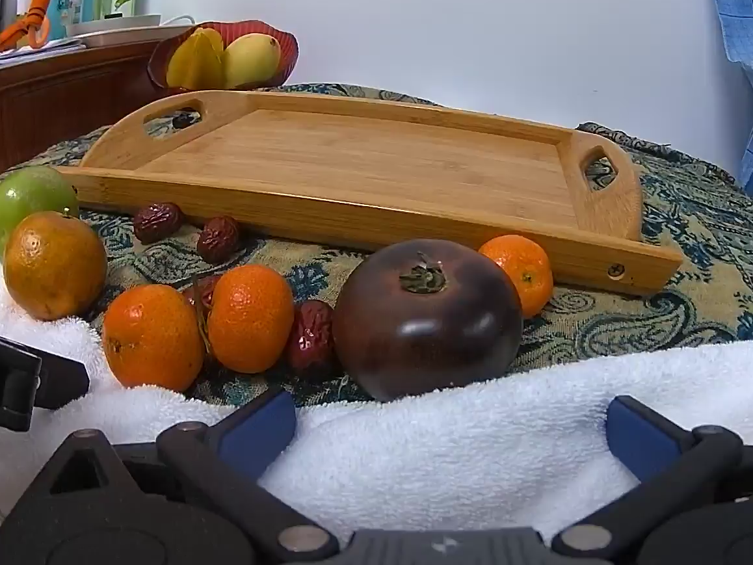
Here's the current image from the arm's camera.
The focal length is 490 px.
Question: Identify the smaller object in real life: the orange at pixel (151, 329) or the dark purple round fruit at pixel (428, 315).
Answer: The orange.

Question: Which way along the image's horizontal axis does the tray at pixel (339, 171) need to go to meet the paisley cloth at pixel (746, 280)? Reply with left or right.
Answer: Right.

Question: Looking at this image, is the tray at pixel (339, 171) placed to the right or the left of the orange at pixel (151, 329)?
Answer: Right.

